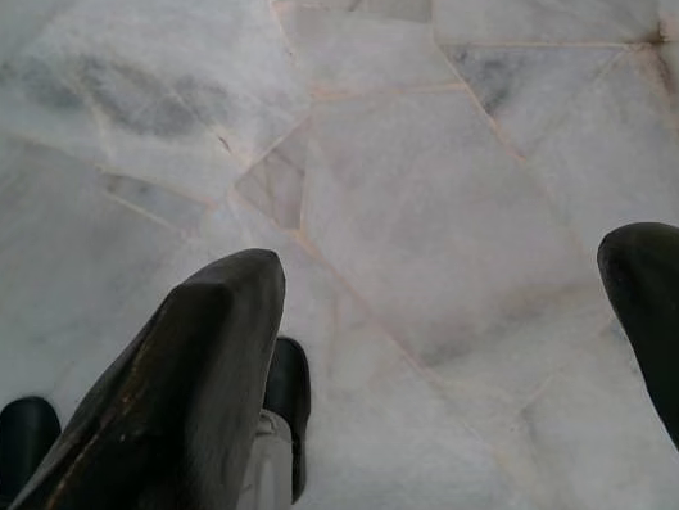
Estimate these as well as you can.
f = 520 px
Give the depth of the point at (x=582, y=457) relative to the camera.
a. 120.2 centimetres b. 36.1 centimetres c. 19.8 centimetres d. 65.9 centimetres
d

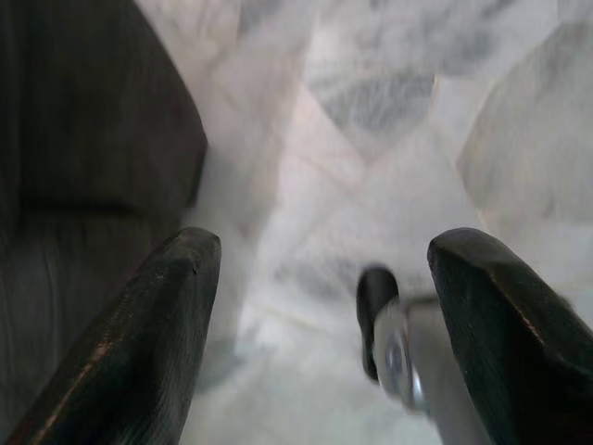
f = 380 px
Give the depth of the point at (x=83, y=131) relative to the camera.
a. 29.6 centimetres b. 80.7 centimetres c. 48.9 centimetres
a

